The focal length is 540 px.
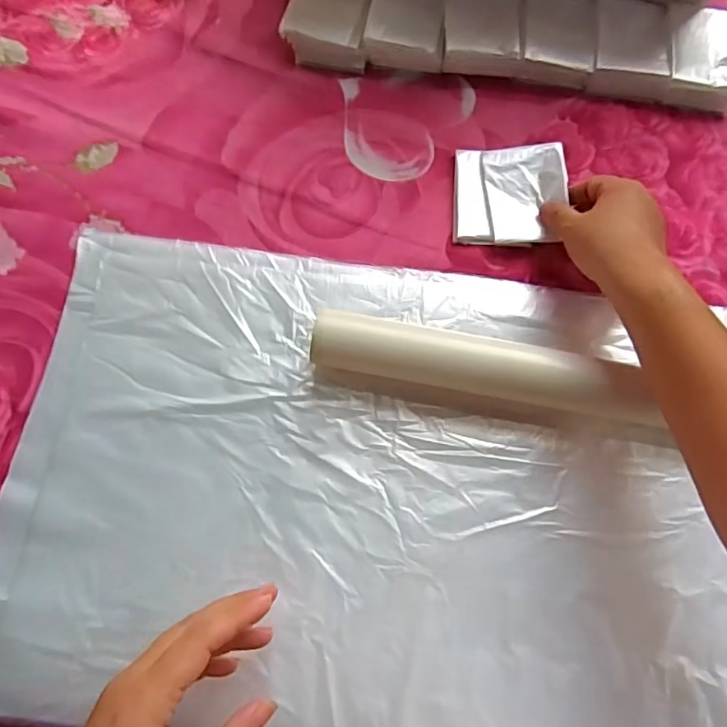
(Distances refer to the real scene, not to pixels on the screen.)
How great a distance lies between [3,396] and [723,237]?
561 mm

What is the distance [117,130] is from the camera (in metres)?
0.457

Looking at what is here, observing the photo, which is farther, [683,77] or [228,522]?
[683,77]

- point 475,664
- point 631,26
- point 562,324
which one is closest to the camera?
point 475,664

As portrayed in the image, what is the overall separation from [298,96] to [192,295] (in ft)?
0.657

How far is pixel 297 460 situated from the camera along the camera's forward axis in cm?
38.0

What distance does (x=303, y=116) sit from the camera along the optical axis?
0.457 m

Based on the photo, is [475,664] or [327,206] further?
[327,206]

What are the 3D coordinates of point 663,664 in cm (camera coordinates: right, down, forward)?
(18.7, 18.7, 33.6)

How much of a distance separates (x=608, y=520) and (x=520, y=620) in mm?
89

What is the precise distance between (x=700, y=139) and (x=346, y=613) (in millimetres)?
470

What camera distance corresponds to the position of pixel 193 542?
1.215 feet

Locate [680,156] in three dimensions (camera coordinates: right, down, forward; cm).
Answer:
(27.1, -17.7, 43.4)

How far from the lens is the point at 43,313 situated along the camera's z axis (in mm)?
418

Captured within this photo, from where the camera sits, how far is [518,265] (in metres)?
0.413

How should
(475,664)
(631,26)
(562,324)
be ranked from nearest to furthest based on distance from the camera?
(475,664)
(562,324)
(631,26)

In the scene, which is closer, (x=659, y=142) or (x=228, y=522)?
(x=228, y=522)

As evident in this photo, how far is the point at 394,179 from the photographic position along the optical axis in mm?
439

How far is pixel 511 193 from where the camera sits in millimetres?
417

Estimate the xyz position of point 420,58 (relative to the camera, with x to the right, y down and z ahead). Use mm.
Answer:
(50, -265, 451)

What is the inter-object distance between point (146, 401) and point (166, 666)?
182 mm

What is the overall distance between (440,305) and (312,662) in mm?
250

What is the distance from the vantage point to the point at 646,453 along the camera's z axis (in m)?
0.368
